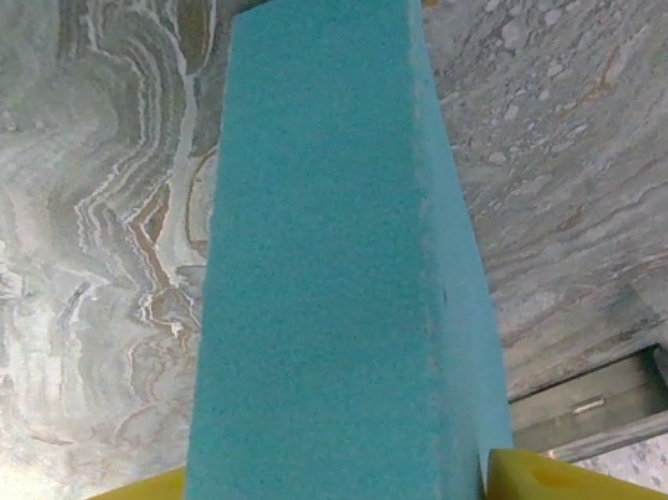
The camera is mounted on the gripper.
Query: quick q: the spot at column 579, row 361 farther from cam than the box near column 323, row 321? Answer yes or no.
Result: yes
Query: How much further from the camera does the spot at column 153, row 386 appear to be than the spot at column 279, row 214? Round it. Write numbers in words.
Result: six inches
Query: What's the z-distance of the spot at column 563, row 342 from the camera? Round it. Write numbers in words.
Result: twelve inches
Query: At what distance from the camera does the spot at column 151, row 163 appear? Round it. Write numbers in words.
Result: four inches
Query: How much distance lies between the box near column 323, row 321 and the spot at column 563, row 342, point to point? Round it. Write numbers in words.
Result: eleven inches
Query: Measure the spot at column 153, row 386 to the spot at column 151, row 163, straight line. Round it. Write numbers in words.
Result: five inches
Query: Let me check the distance from the spot at column 579, row 361 to the spot at column 336, row 258. Round it. Write numbers in words.
Result: thirteen inches
